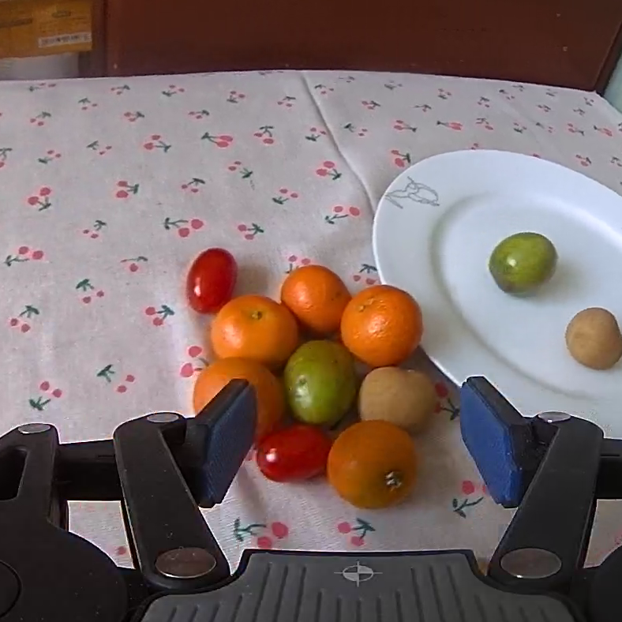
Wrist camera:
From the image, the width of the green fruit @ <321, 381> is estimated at 2.6 cm.
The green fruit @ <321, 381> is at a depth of 20.2 cm.
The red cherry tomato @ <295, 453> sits 18.7 cm from the camera.
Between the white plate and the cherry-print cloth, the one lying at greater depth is the white plate.
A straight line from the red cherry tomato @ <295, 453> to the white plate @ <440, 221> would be 15.4 cm long.
